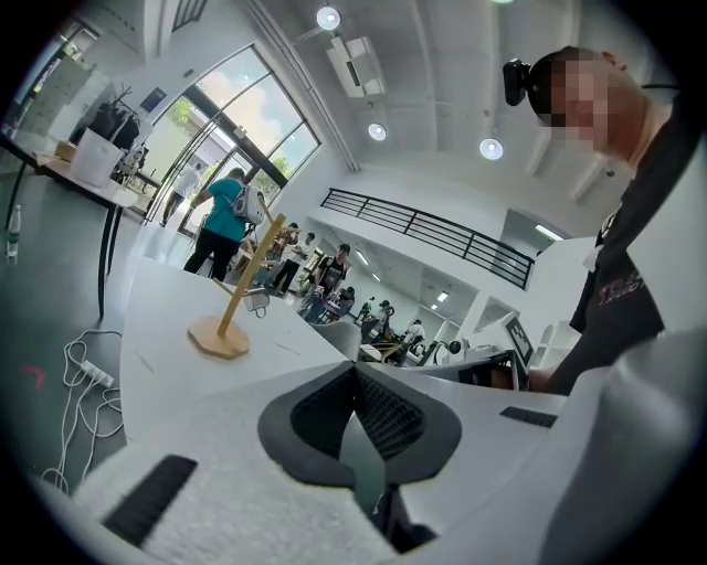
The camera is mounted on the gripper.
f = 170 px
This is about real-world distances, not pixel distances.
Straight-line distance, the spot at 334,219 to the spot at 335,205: 0.51 m.
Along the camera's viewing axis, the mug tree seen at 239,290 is 0.35 m out.
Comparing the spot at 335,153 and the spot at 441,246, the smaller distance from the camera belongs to the spot at 441,246.
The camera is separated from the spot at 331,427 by 0.08 m.
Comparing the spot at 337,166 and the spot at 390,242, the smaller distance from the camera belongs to the spot at 390,242.
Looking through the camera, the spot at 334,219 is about 4.82 m away.
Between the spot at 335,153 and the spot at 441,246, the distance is 4.29 m.
